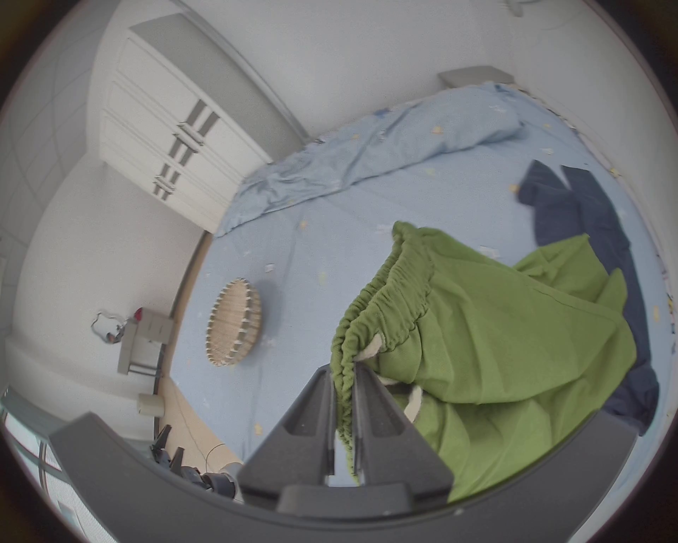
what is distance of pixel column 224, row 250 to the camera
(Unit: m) 0.928
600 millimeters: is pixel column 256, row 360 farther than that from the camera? No.
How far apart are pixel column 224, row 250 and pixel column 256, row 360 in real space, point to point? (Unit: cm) 73.0
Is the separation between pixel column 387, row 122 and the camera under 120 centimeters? Yes.
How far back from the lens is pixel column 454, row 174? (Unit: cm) 38.8
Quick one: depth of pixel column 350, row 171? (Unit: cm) 55.6
